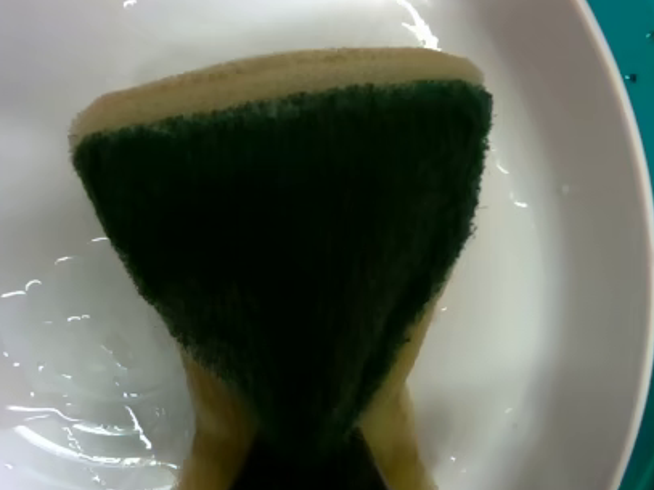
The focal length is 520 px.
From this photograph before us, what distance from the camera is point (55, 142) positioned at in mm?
97

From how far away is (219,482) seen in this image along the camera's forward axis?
0.095m

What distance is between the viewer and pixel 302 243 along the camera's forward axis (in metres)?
0.073

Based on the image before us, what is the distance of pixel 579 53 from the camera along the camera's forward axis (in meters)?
0.092

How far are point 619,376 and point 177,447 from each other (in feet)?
0.287

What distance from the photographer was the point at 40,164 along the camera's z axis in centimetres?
9.7

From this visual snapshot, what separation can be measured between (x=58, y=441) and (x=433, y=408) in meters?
0.077

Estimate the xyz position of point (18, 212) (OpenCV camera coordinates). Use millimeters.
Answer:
(-59, -6, 97)

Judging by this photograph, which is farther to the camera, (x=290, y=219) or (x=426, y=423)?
(x=426, y=423)

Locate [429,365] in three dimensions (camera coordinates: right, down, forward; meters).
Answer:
(0.021, 0.025, 0.106)

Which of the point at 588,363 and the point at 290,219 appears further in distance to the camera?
the point at 588,363

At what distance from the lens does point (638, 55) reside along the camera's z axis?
0.105 meters

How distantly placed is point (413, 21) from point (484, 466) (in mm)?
91

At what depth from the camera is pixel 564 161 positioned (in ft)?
0.321

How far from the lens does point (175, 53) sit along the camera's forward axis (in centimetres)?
9.7

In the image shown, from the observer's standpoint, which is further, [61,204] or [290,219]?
[61,204]

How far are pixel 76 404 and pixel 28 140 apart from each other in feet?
0.171

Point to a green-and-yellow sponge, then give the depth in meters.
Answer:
(298, 212), 0.073 meters
